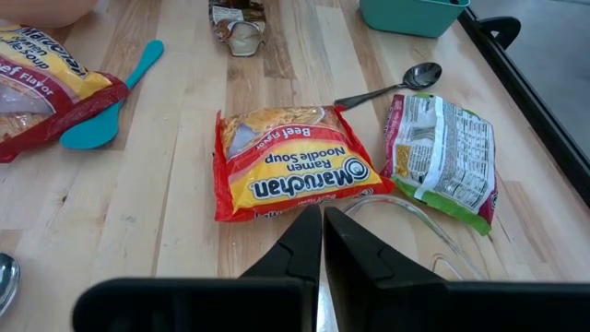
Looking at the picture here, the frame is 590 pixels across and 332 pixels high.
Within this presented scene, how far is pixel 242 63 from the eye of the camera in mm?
366

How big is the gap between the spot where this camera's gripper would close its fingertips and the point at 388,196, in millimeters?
201

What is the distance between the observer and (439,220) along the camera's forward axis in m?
0.289

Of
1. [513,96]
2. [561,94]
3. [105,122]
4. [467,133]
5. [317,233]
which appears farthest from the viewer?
[561,94]

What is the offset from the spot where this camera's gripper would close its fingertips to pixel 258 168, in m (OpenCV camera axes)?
(-0.039, -0.018, 0.128)

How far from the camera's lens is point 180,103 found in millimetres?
312

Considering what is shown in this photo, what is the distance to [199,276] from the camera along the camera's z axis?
0.222 meters

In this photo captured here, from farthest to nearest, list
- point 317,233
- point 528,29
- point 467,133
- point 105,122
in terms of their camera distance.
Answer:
point 528,29 → point 467,133 → point 105,122 → point 317,233

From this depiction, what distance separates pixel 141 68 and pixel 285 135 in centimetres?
19.1

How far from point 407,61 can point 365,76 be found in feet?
0.281

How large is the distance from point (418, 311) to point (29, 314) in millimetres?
252

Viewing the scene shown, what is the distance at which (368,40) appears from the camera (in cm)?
44.7

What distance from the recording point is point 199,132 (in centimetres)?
29.6

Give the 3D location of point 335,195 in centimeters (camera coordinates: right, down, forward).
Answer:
(3.2, 2.3, 24.1)

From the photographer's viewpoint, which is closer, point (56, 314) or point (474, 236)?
point (56, 314)

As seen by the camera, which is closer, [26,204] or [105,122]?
[26,204]

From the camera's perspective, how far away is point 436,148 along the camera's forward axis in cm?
27.8

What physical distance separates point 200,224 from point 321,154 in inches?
4.53

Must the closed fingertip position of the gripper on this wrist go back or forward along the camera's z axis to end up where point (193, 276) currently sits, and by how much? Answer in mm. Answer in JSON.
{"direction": "forward", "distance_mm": 112}

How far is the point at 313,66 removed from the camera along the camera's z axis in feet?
1.270

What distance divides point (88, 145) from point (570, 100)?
2.838 m

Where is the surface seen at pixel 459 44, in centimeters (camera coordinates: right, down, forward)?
(27.1, -20.2, 48.9)

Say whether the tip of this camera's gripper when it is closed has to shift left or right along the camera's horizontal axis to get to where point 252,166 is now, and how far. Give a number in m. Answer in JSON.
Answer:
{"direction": "left", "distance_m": 0.045}

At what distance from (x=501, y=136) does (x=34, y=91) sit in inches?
19.31

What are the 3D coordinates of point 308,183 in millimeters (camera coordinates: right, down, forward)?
(10, 13, 235)

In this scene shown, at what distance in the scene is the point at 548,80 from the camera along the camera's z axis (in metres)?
2.194

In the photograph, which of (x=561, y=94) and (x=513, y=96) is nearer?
(x=513, y=96)
